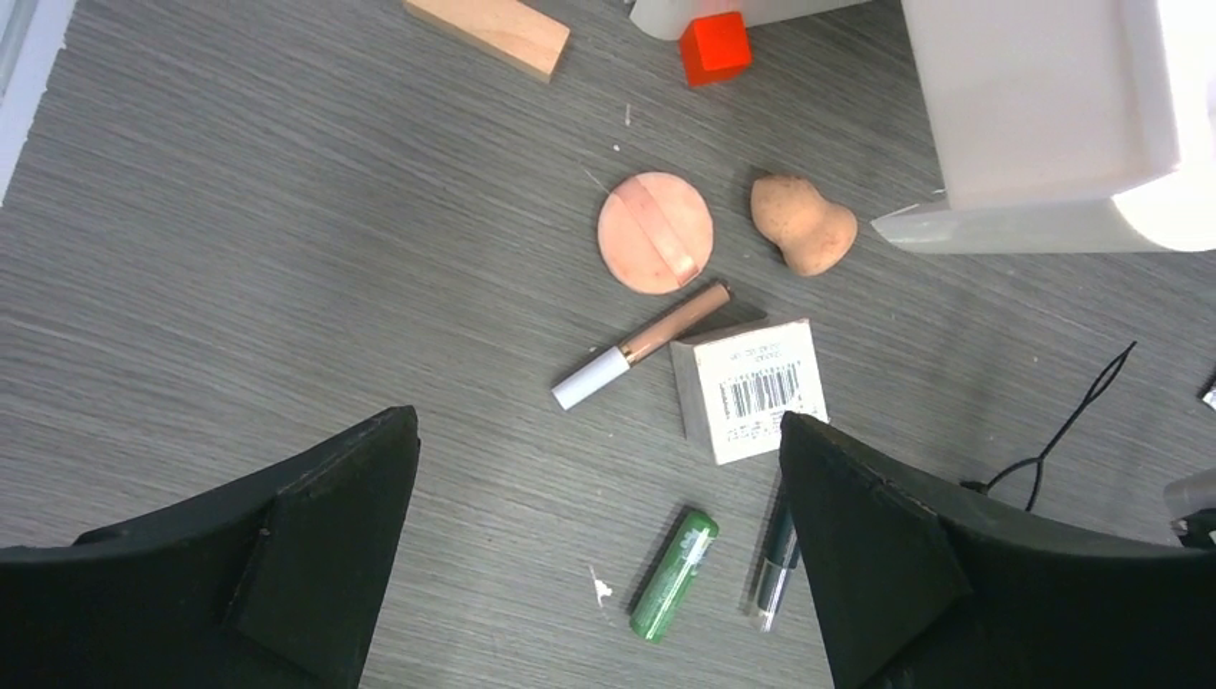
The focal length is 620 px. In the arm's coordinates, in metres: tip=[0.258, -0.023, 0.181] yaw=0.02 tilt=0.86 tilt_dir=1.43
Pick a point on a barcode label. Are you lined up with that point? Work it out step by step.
Barcode label: pixel (762, 391)
Going straight down, the gripper lands at: (543, 374)
Gap right in the picture ≈ 0.095 m
Gap up in the picture ≈ -0.005 m
Picture right, in the arm's axes = (cos(yaw), sin(yaw)) = (cos(0.02), sin(0.02)) = (1.000, 0.020)
Picture up, in the arm's axes = (-sin(yaw), cos(yaw)) = (-0.020, 1.000)
Move = gap right × picture right + gap up × picture up = 0.095 × (1.000, 0.020) + (-0.005) × (-0.020, 1.000) = (0.095, -0.003) m
Goal = tip + move = (0.258, -0.023) + (0.095, -0.003) = (0.353, -0.026) m
Length of the move = √(0.095² + (-0.003)²) = 0.095 m
Lined up (within 0.02 m)? 0.095 ≥ 0.02, so no
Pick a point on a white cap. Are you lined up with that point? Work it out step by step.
White cap: pixel (601, 372)
Going straight down, the gripper lands at: (543, 374)
Gap right in the picture ≈ 0.027 m
Gap up in the picture ≈ 0.002 m
Picture right, in the arm's axes = (cos(yaw), sin(yaw)) = (cos(0.02), sin(0.02)) = (1.000, 0.020)
Picture up, in the arm's axes = (-sin(yaw), cos(yaw)) = (-0.020, 1.000)
Move = gap right × picture right + gap up × picture up = 0.027 × (1.000, 0.020) + 0.002 × (-0.020, 1.000) = (0.027, 0.003) m
Goal = tip + move = (0.258, -0.023) + (0.027, 0.003) = (0.285, -0.020) m
Length of the move = √(0.027² + 0.003²) = 0.027 m
Lined up (within 0.02 m)? 0.027 ≥ 0.02, so no
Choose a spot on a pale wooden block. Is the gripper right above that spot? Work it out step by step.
Pale wooden block: pixel (504, 27)
Going straight down, the gripper lands at: (543, 374)
Gap right in the picture ≈ -0.020 m
Gap up in the picture ≈ 0.162 m
Picture right, in the arm's axes = (cos(yaw), sin(yaw)) = (cos(0.02), sin(0.02)) = (1.000, 0.020)
Picture up, in the arm's axes = (-sin(yaw), cos(yaw)) = (-0.020, 1.000)
Move = gap right × picture right + gap up × picture up = -0.020 × (1.000, 0.020) + 0.162 × (-0.020, 1.000) = (-0.023, 0.162) m
Goal = tip + move = (0.258, -0.023) + (-0.023, 0.162) = (0.235, 0.139) m
Length of the move = √((-0.023)² + 0.162²) = 0.164 m
Lined up (within 0.02 m)? 0.164 ≥ 0.02, so no
